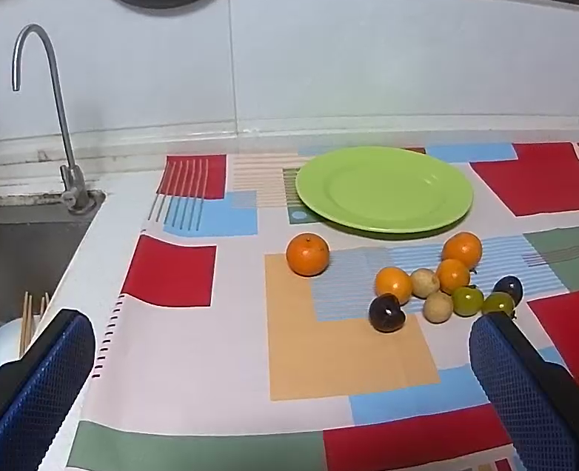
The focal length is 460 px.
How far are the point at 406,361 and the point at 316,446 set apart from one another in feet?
0.327

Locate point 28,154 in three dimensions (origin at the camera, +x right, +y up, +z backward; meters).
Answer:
(-0.393, 0.113, -0.596)

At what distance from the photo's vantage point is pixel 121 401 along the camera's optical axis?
294mm

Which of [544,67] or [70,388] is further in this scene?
[544,67]

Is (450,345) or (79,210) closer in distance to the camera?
(450,345)

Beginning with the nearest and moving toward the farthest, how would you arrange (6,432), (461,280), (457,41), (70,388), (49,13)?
(6,432) → (70,388) → (461,280) → (49,13) → (457,41)

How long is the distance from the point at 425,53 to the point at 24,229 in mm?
596

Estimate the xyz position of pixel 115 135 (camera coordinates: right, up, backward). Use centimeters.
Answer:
(-24.8, 13.8, -60.4)

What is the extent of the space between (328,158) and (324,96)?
0.088 m

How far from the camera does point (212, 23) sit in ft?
1.744

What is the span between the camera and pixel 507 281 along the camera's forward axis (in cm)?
36.7

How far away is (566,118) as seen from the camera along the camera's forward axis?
63.8cm

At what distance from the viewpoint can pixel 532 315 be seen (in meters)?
0.359

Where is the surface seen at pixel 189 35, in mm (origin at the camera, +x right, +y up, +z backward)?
(-130, 256, -537)

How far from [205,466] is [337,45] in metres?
0.511

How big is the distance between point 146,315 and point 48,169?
0.371 metres

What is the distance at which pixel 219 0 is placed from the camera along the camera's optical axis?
0.515m

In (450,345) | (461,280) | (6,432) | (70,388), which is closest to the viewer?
(6,432)

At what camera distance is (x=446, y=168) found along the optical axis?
0.562 meters

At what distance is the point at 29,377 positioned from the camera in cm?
7.7

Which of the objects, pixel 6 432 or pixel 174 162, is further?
pixel 174 162

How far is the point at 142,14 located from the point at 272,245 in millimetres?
343

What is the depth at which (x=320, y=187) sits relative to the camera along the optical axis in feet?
1.757
